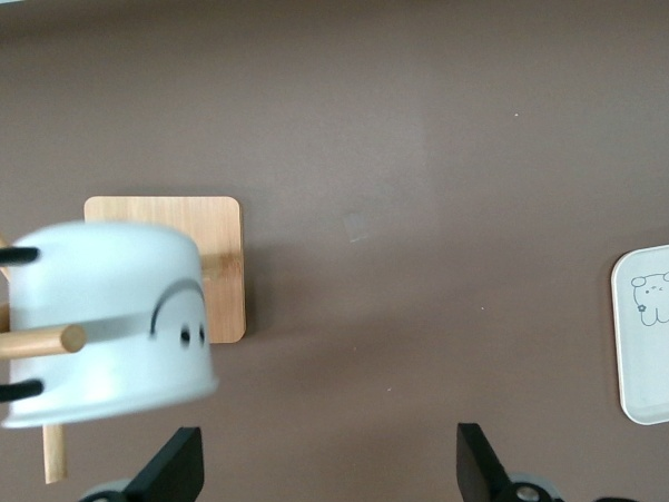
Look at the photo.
[request] Straight-line distance, gripper fingertips to the white cup @ <125, 281> in mm? Roughly is fine. Say it as you would aloud.
[reply] One hundred thirteen millimetres.
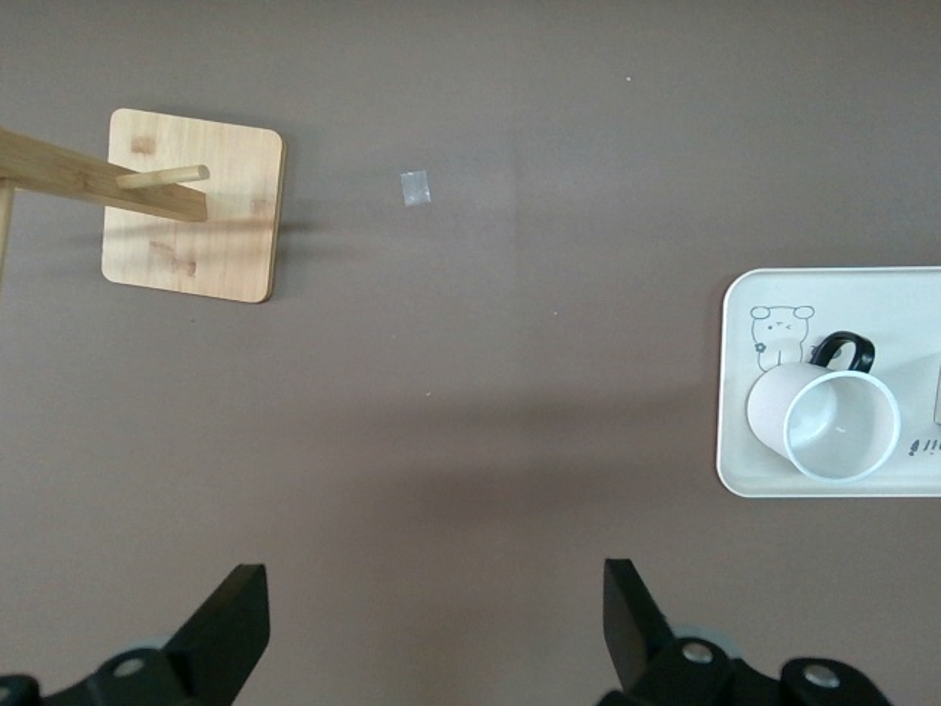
[request] Straight-line distance, gripper fingertips to the small pale scrap @ <416, 191> in mm? Roughly is fine. Say it as you would aloud.
[reply] Four hundred twenty-seven millimetres.
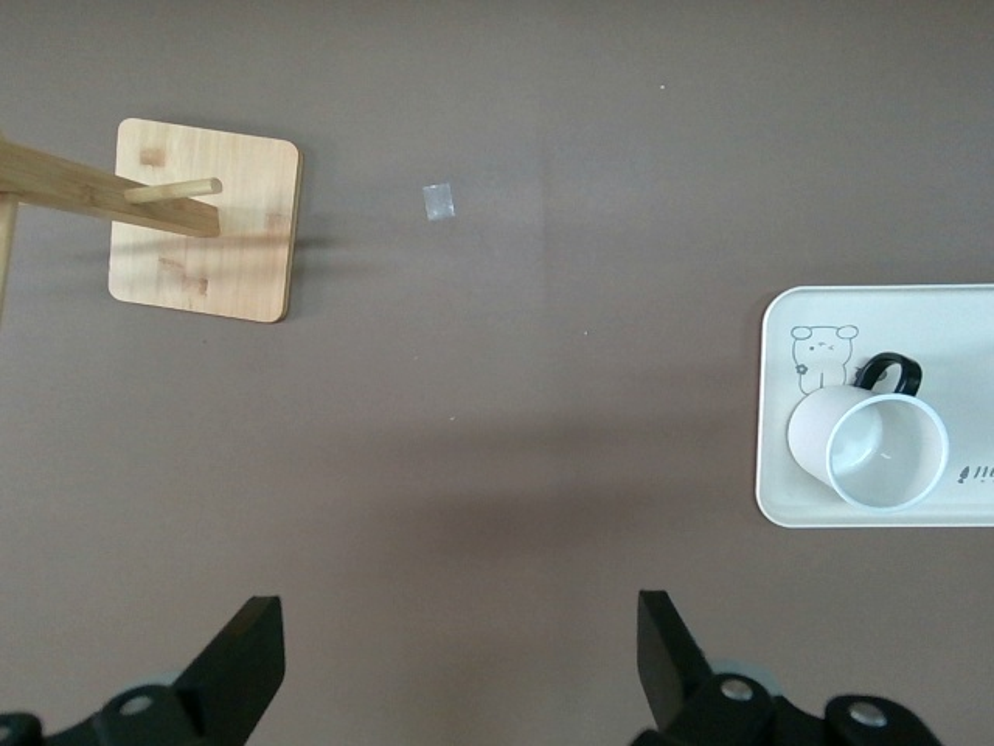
[request] Straight-line distance, gripper fingertips to the small pale scrap @ <440, 209> in mm? Roughly is fine. Say it as you would aloud.
[reply] Four hundred twenty-seven millimetres.
